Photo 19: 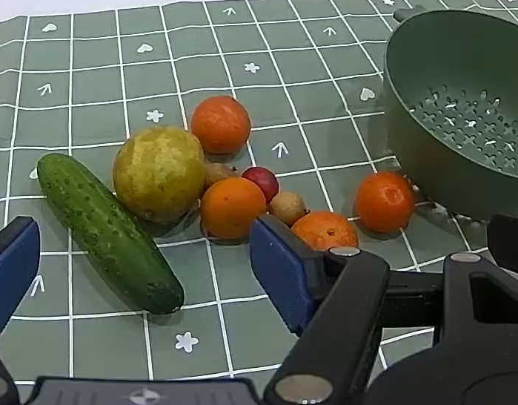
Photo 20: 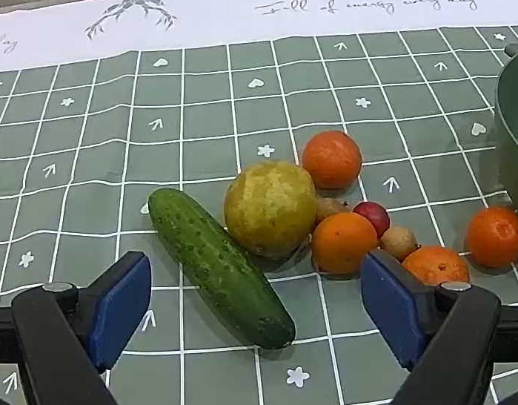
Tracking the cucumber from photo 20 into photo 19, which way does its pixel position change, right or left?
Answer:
left
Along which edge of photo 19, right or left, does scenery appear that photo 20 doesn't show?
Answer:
right
